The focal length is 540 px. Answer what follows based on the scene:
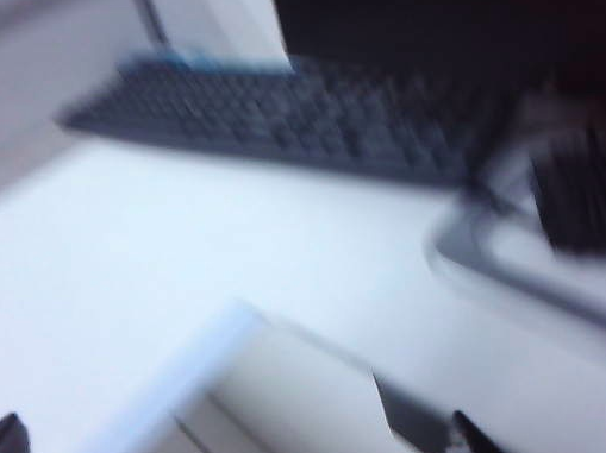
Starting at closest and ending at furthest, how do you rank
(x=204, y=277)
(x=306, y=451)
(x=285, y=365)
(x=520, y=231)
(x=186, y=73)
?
(x=306, y=451) → (x=285, y=365) → (x=520, y=231) → (x=204, y=277) → (x=186, y=73)

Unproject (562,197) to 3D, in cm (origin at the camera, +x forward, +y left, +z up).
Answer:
(28.4, -13.3, 1.5)

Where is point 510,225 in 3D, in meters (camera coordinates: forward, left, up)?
(0.316, -0.119, 0.001)

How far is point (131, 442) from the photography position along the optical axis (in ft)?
0.881

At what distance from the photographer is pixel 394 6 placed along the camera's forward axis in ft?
0.910

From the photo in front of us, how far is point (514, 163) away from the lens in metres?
0.350

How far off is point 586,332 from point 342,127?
0.728 ft

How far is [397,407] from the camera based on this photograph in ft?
0.819

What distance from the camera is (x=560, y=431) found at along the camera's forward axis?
0.226 m

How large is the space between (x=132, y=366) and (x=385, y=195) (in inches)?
7.73

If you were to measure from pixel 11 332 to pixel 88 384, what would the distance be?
0.091 m

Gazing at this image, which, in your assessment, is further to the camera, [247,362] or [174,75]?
[174,75]

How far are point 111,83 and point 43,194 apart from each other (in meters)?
0.196

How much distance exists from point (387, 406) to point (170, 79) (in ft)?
1.539

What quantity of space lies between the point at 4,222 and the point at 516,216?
1.389 ft

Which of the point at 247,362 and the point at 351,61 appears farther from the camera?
the point at 351,61

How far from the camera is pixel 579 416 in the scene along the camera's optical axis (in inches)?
9.02

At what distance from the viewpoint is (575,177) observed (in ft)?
0.940

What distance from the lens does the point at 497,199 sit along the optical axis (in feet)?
1.076

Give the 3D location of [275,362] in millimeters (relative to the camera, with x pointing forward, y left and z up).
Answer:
(286, 14, -71)

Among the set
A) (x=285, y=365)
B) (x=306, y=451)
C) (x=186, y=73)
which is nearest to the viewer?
(x=306, y=451)

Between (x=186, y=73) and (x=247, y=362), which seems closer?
(x=247, y=362)

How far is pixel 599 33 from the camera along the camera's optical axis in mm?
219
